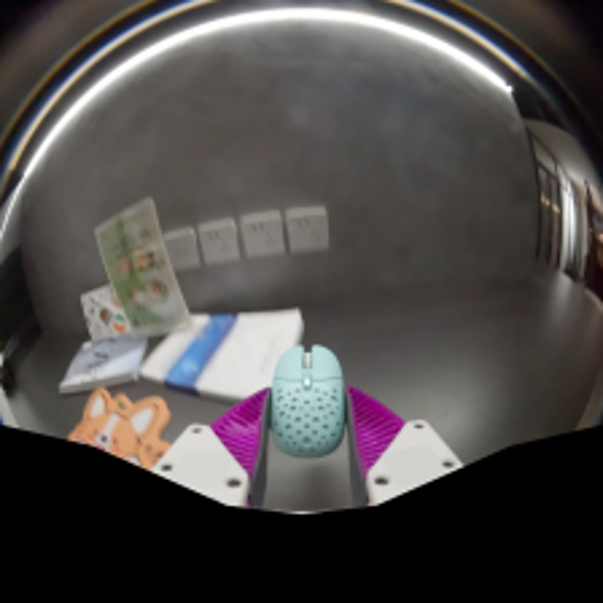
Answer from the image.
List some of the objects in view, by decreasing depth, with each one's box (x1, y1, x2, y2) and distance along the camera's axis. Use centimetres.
1. white wall socket: [285, 207, 328, 253]; 50.9 cm
2. white wall socket: [199, 218, 240, 264]; 50.6 cm
3. white wall socket: [240, 210, 285, 258]; 50.4 cm
4. white wall socket: [164, 226, 202, 269]; 49.9 cm
5. white and blue towel: [140, 310, 304, 401]; 40.2 cm

